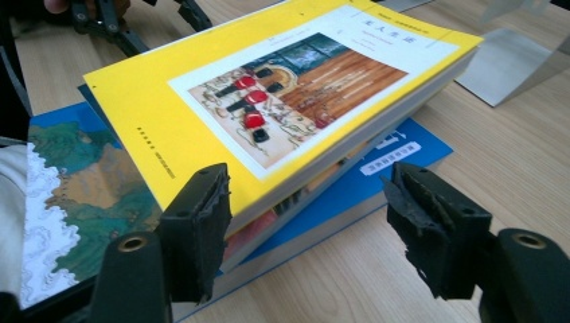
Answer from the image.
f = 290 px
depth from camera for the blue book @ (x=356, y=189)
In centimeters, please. ~17.1 centimeters
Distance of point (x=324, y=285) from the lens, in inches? ~6.7 inches
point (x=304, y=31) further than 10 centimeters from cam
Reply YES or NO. YES
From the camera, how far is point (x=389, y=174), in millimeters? ~178 millimeters
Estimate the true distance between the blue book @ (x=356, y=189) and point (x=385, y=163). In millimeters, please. ~28 millimeters
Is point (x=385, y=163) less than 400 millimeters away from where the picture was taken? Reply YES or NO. YES
